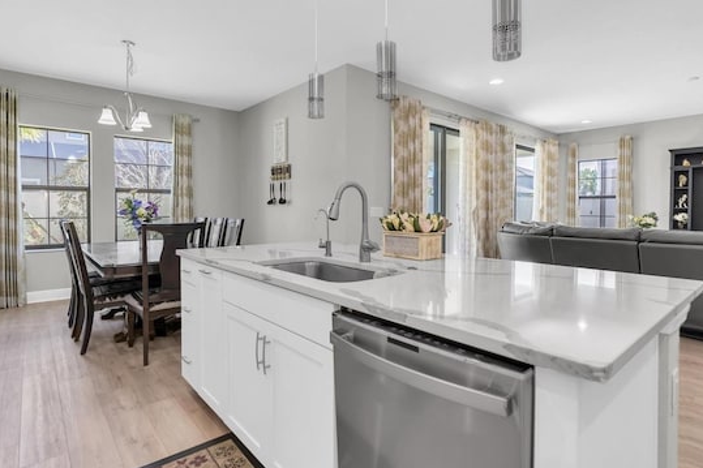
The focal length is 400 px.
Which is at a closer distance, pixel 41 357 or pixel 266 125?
pixel 41 357

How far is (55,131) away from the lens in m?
4.90

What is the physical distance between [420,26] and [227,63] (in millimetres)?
2127

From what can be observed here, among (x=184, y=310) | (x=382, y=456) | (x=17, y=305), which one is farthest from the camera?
(x=17, y=305)

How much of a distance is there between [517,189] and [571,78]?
261 centimetres

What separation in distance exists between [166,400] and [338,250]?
1.35 metres

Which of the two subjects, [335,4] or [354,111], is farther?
[354,111]

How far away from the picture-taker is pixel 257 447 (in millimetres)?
1682

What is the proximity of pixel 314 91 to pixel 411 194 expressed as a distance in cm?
279

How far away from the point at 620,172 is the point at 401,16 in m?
6.05

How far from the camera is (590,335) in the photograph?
0.79 m

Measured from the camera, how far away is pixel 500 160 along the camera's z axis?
6.28m

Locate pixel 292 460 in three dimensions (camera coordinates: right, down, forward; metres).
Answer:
(-0.21, 0.82, 1.46)

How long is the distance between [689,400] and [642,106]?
521 cm

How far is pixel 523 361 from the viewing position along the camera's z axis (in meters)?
0.76

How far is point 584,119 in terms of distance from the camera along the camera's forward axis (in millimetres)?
6716

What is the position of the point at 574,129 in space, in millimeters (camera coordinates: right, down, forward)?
(4387, -2056, 7623)

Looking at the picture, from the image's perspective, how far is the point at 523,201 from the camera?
7168mm

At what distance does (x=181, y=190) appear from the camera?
5.69m

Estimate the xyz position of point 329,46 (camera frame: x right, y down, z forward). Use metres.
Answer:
(-0.21, -1.83, 3.82)

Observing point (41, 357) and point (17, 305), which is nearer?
point (41, 357)

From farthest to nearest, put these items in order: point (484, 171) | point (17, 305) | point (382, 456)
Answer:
point (484, 171)
point (17, 305)
point (382, 456)

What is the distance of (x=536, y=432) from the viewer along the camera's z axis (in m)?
0.76
